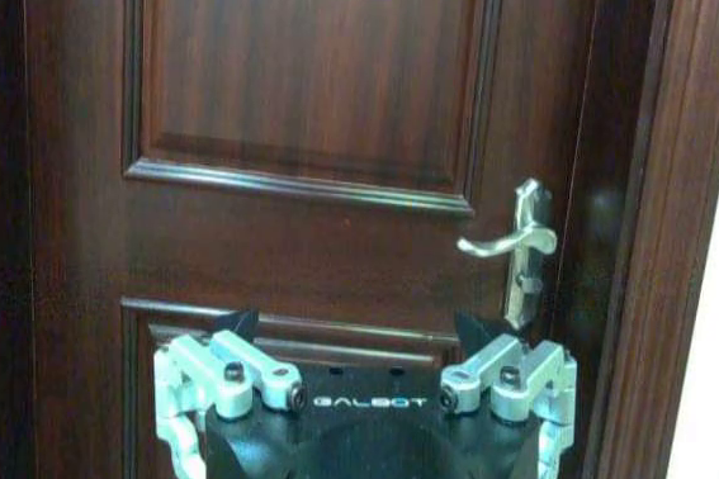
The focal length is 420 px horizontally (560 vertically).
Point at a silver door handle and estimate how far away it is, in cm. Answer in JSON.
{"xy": [535, 236], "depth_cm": 48.9}
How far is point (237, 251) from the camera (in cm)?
53.2
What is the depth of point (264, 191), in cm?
52.3
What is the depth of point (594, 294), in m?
0.469
